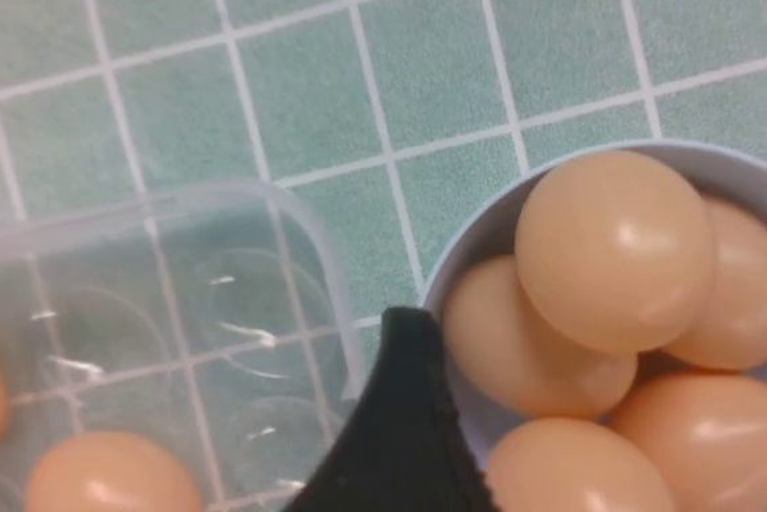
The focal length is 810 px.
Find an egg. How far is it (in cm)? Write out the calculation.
Position in the image: (109, 480)
Edge pixels: (32, 471), (186, 471)
Size in pixels = 186 − 32 = 154 px
Real size ≈ 4.2 cm
Depth = focal length × real size / size in pixels = 810 × 4.2 / 154 = 22.1 cm
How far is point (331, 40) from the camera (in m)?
0.242
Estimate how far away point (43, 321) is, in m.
0.256
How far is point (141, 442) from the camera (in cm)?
24.0
